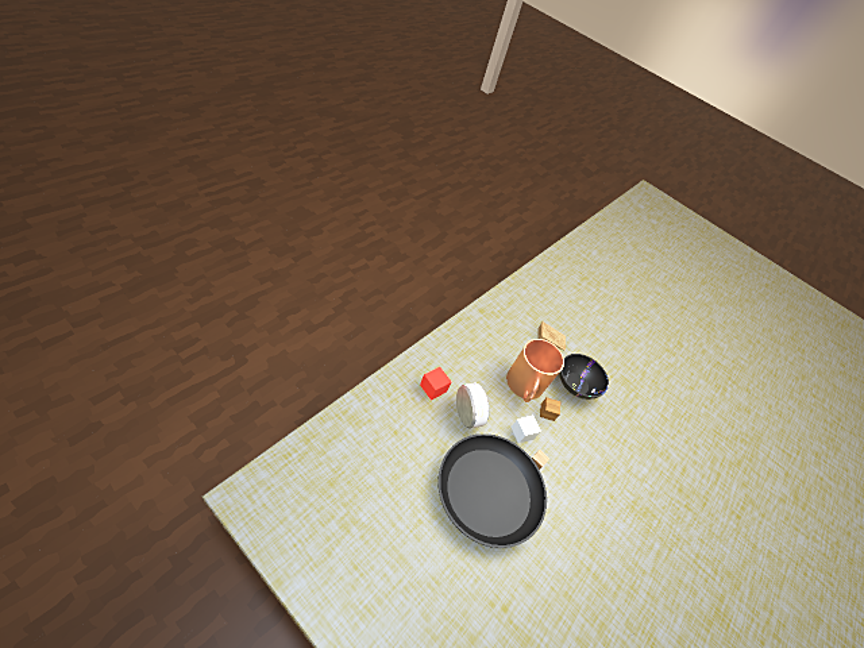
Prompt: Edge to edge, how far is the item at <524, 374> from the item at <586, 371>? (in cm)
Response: 2.2 cm

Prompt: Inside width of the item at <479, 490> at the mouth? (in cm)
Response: 19.6 cm

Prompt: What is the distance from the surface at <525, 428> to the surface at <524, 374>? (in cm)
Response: 11.0 cm

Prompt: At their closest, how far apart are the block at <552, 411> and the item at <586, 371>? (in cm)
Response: 3.8 cm

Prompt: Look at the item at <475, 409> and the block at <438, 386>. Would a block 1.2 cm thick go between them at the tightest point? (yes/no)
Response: Yes

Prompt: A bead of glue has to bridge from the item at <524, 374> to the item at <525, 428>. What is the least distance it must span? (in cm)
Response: 2.8 cm

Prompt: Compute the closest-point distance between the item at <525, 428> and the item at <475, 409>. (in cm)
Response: 6.8 cm

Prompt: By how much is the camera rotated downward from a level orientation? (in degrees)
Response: 49°

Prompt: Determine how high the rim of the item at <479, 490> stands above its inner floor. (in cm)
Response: 2.4 cm

